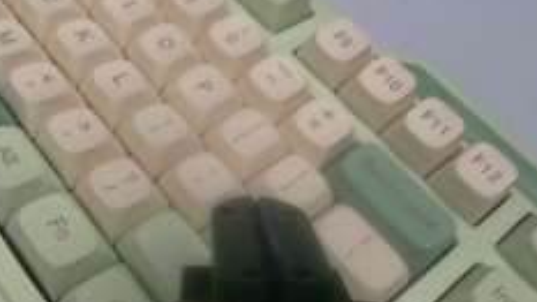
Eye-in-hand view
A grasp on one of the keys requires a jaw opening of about 17mm.
